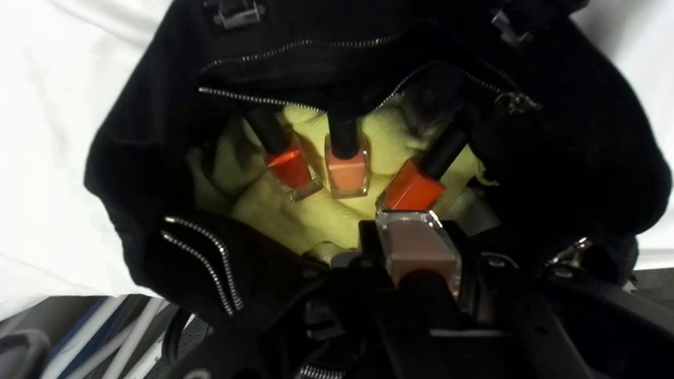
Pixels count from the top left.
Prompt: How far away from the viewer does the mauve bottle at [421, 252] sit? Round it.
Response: ~14 cm

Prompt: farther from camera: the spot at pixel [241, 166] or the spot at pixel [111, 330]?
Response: The spot at pixel [111, 330]

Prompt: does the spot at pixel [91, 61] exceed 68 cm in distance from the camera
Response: No

